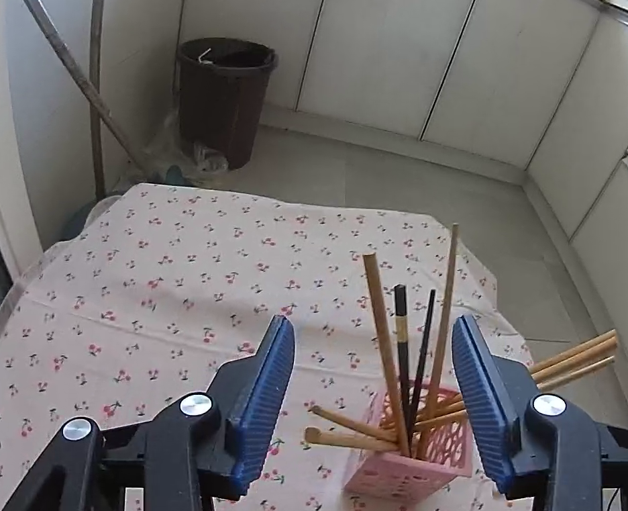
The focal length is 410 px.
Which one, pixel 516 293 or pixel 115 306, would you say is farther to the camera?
pixel 516 293

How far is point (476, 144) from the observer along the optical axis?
1.244m

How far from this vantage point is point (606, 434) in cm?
6.5

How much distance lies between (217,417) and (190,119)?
0.997 metres

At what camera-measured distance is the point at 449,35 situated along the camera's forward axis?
100.6cm

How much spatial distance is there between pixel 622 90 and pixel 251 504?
1.182m

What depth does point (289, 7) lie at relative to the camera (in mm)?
990

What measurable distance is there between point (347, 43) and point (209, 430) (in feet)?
3.819

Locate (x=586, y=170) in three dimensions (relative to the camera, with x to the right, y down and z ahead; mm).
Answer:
(754, -231, 954)

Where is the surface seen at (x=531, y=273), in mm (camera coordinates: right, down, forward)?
(589, 57, 1018)

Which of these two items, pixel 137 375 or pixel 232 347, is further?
pixel 232 347

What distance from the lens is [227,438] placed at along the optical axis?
0.253 feet

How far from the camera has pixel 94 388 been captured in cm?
33.8

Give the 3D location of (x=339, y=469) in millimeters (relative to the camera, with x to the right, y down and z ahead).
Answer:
(17, 191, 334)

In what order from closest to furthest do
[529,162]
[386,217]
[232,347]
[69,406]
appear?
[69,406]
[232,347]
[386,217]
[529,162]

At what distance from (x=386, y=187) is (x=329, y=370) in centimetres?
85.5

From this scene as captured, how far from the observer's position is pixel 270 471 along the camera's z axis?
322 mm

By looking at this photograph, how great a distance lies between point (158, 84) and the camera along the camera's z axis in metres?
1.012

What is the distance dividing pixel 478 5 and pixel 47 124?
42.59 inches

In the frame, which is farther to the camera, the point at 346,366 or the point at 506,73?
the point at 506,73

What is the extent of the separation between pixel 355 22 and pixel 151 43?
1.814 ft

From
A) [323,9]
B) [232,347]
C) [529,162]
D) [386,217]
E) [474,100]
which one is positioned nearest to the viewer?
[232,347]

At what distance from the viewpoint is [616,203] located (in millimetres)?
821
